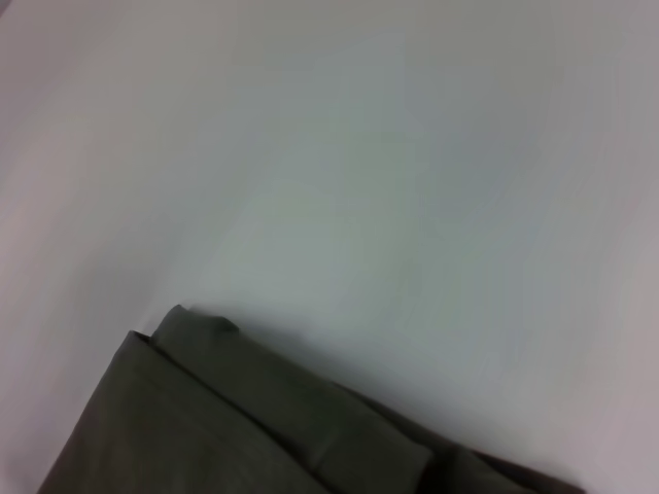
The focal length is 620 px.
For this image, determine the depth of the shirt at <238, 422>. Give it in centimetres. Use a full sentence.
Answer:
The camera sees the shirt at <238, 422> at a depth of 32.0 centimeters.
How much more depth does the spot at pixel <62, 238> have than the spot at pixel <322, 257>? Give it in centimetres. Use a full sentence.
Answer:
Taking the spot at pixel <322, 257> as the reference, the spot at pixel <62, 238> is farther away by 12.8 centimeters.
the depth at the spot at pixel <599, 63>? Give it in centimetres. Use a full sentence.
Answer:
Measured from the camera, the spot at pixel <599, 63> is 32.2 centimeters away.
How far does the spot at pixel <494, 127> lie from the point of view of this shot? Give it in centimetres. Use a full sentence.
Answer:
The spot at pixel <494, 127> lies at roughly 33.3 centimeters from the camera.
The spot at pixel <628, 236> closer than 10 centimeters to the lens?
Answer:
no
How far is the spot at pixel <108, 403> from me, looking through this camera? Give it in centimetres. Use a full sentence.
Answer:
The distance between the lens and the spot at pixel <108, 403> is 35.4 centimeters.
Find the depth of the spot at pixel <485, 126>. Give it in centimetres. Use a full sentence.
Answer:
Relative to the camera, the spot at pixel <485, 126> sits at a depth of 33.6 centimeters.
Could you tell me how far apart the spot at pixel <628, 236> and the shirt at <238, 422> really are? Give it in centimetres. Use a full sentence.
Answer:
The distance separating the spot at pixel <628, 236> and the shirt at <238, 422> is roughly 20.6 centimeters.
